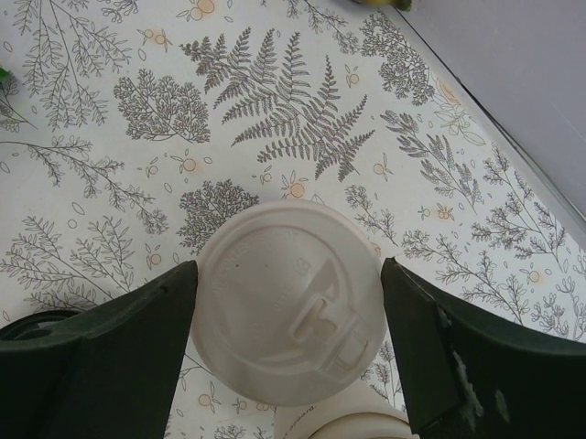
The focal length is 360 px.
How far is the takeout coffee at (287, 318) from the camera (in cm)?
14.8
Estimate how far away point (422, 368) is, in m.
0.10
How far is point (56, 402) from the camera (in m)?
0.06
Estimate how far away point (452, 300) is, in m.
0.10
